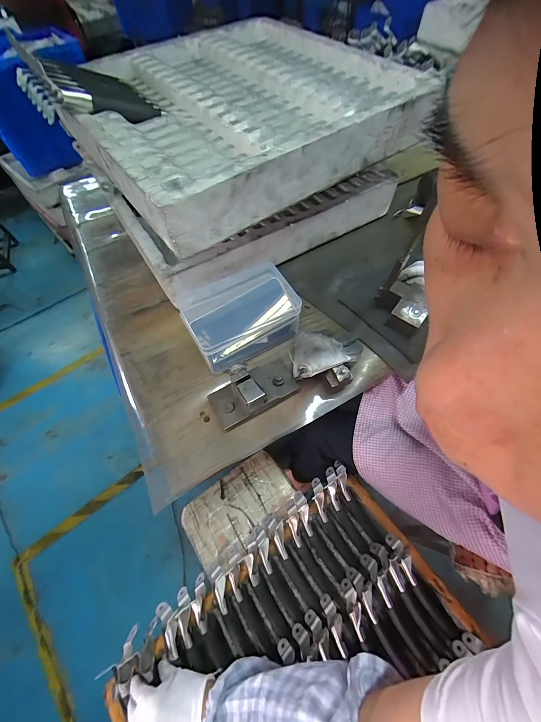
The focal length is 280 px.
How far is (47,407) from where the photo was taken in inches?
50.09

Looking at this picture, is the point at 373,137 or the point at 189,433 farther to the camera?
the point at 373,137

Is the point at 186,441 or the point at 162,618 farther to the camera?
the point at 162,618

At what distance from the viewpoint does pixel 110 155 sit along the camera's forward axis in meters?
0.40

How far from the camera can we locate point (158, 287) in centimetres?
57.7

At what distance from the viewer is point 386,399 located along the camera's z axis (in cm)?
55.2

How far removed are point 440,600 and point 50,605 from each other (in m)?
1.18

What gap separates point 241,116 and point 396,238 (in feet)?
1.46

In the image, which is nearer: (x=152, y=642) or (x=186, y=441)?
(x=186, y=441)

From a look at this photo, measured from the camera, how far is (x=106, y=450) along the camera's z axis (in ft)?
3.97

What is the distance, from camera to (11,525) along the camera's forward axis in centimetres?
112.1

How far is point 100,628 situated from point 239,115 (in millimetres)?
1403

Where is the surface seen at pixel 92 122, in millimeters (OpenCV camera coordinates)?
(-268, -358, 428)

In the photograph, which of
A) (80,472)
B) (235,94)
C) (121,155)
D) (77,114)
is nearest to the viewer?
(121,155)

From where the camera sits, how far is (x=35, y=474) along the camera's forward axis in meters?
1.20

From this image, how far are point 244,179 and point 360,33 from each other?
1192 millimetres

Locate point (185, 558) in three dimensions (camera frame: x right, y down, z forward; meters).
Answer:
(-0.295, 0.681, 0.983)

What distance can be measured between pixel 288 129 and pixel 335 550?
78.6 centimetres

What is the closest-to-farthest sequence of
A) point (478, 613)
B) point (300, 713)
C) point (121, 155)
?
point (300, 713) < point (121, 155) < point (478, 613)

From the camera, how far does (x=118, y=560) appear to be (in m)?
0.99

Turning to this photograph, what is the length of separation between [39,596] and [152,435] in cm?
105.0

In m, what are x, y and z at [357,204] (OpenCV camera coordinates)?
(0.185, -0.330, 0.603)

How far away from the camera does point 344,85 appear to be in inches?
23.32
